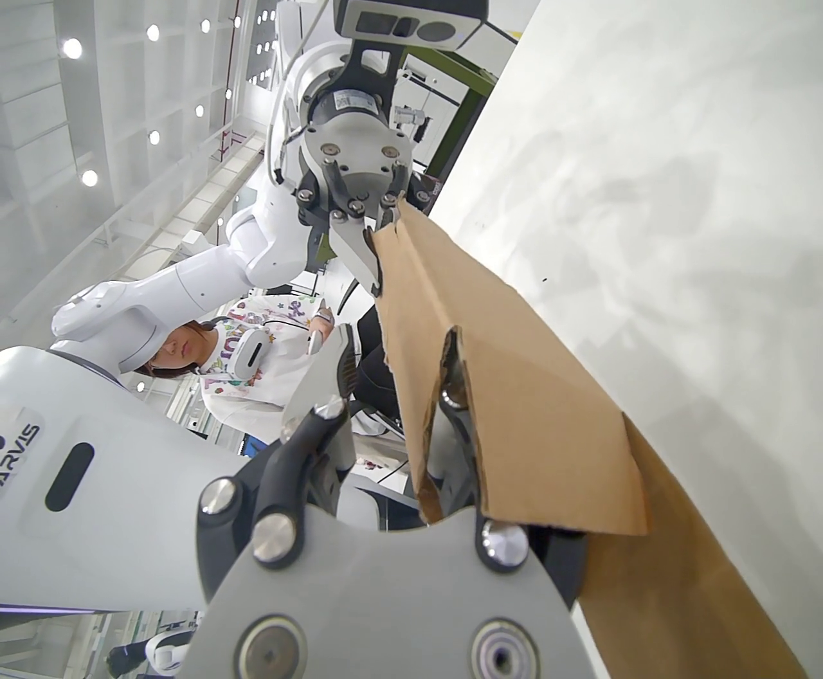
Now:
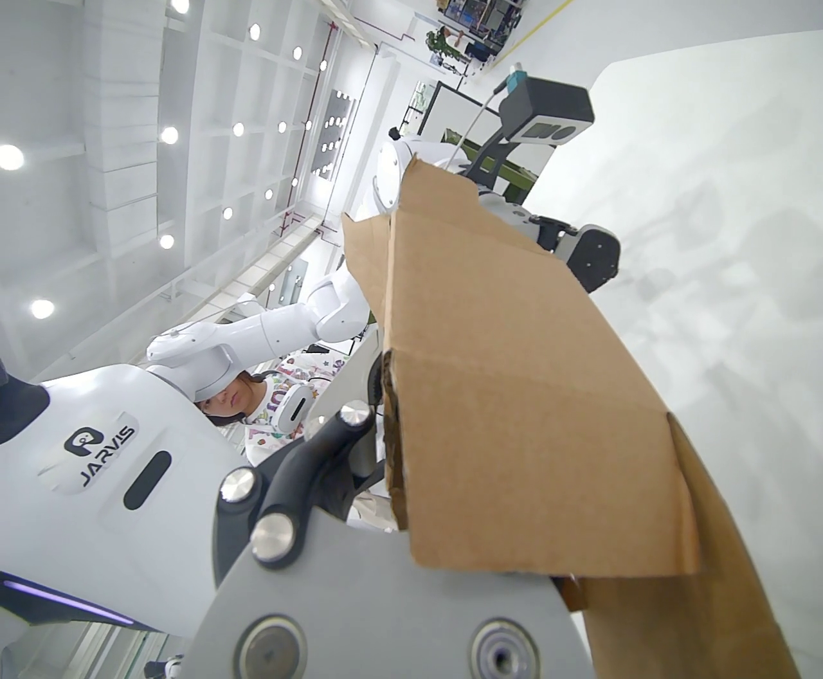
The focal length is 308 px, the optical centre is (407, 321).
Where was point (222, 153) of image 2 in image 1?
[136, 64]
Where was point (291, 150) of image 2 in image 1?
[220, 54]
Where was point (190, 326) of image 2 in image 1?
[94, 288]
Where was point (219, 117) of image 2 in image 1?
[128, 19]
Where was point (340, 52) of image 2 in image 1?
out of view
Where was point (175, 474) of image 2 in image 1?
[101, 465]
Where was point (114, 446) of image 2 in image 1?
[19, 449]
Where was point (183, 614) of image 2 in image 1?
[144, 595]
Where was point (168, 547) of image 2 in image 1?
[108, 540]
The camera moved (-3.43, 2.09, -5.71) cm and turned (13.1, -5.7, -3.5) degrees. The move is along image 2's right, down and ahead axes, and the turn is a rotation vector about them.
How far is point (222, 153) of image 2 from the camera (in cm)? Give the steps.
In image 1: (136, 64)
Lens distortion: too large to triangulate
Depth by eye ≈ 445.5 cm
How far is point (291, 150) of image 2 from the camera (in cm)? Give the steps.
In image 1: (220, 54)
Lens distortion: too large to triangulate
Depth by eye ≈ 579.9 cm
